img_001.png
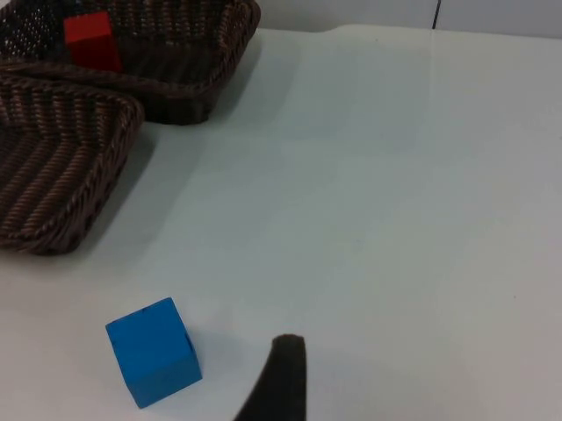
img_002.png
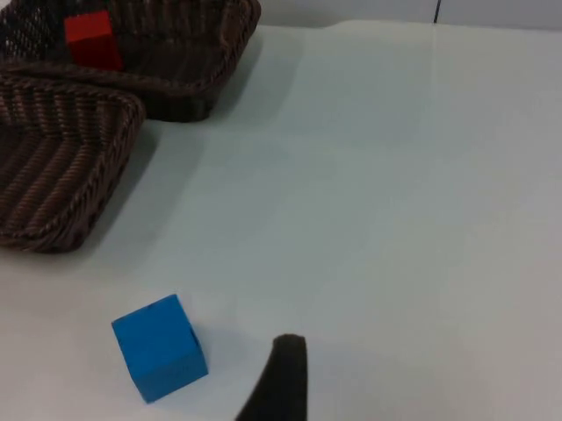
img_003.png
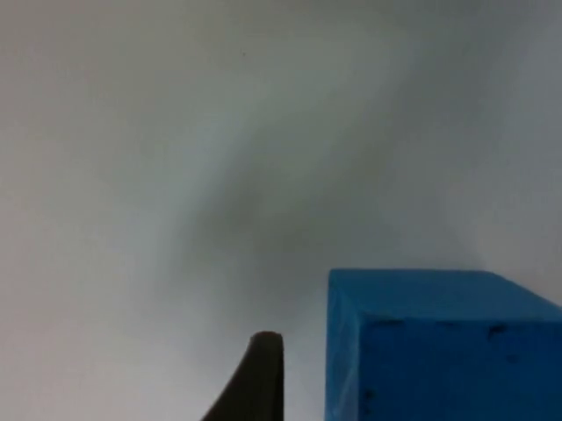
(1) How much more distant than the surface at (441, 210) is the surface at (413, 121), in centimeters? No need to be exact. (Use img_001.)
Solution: 8 centimetres
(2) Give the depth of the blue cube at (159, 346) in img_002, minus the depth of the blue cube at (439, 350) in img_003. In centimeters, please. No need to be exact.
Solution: 26 centimetres
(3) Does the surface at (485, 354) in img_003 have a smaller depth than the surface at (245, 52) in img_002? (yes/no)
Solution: Yes
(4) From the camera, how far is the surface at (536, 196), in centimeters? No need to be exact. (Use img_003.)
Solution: 16 centimetres
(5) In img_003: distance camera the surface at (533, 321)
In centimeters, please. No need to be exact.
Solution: 12 centimetres
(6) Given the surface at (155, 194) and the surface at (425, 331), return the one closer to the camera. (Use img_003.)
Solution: The surface at (425, 331)
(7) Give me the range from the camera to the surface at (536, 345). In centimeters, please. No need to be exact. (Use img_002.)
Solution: 41 centimetres
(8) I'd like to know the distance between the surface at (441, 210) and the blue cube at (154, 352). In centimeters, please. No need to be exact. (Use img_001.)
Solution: 30 centimetres
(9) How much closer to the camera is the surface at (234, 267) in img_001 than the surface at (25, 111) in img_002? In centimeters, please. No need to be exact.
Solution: 9 centimetres
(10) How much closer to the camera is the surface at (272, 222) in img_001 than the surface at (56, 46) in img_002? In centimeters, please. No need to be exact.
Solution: 17 centimetres
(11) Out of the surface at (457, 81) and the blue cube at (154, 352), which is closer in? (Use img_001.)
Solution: The blue cube at (154, 352)
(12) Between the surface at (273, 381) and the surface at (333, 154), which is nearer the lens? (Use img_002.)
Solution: The surface at (273, 381)
